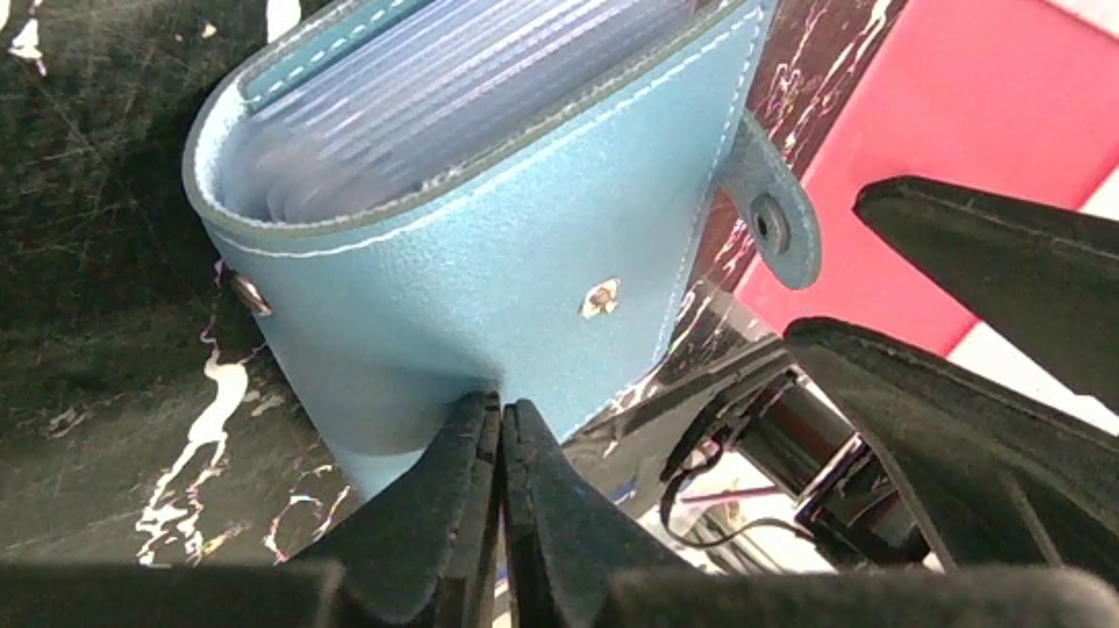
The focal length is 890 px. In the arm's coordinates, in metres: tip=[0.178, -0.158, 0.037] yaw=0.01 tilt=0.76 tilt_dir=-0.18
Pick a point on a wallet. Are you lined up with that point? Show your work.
Wallet: at (462, 157)
Where the gripper would land if it went straight down: (386, 300)
Gap right in the picture ≈ 0.001 m
Gap up in the picture ≈ 0.056 m
Picture right, in the arm's axes = (cos(yaw), sin(yaw)) = (cos(0.01), sin(0.01)) = (1.000, 0.010)
Picture up, in the arm's axes = (-sin(yaw), cos(yaw)) = (-0.010, 1.000)
Move = gap right × picture right + gap up × picture up = 0.001 × (1.000, 0.010) + 0.056 × (-0.010, 1.000) = (0.000, 0.056) m
Target = tip + move = (0.178, -0.158) + (0.000, 0.056) = (0.178, -0.102) m
Length of the move = √(0.000² + 0.056²) = 0.056 m
Lined up (within 0.02 m)? 0.056 ≥ 0.02, so no
